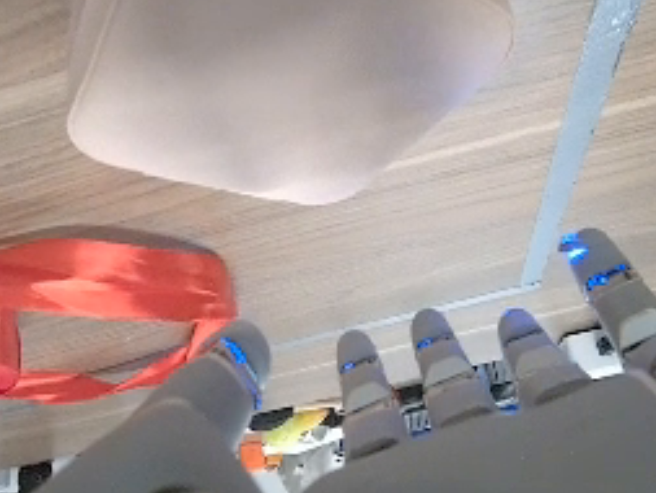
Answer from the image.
Pick the farther one: the box located at column 291, row 24 or the spot at column 465, row 258. Answer in a sentence.
It would be the spot at column 465, row 258.
Looking at this photo, what's the depth of the spot at column 291, row 146? No need to be exact. Tell me briefly.
7 inches from the camera.
Which is closer to where the photo was taken from, the spot at column 527, row 133 or the spot at column 400, row 232? Tell me briefly.
The spot at column 527, row 133, I think.
Need the camera-distance difference: the spot at column 107, row 263 minus the spot at column 102, row 27. No need to be exact. Tell me briefly.
6 inches.
Estimate the distance between the camera and the spot at column 151, row 232. No need to be exact. Tell me briefly.
Depth: 12 inches.
distance the box located at column 291, row 24 and the spot at column 465, row 258
No need to be exact. Tell me briefly.
Around 12 inches.
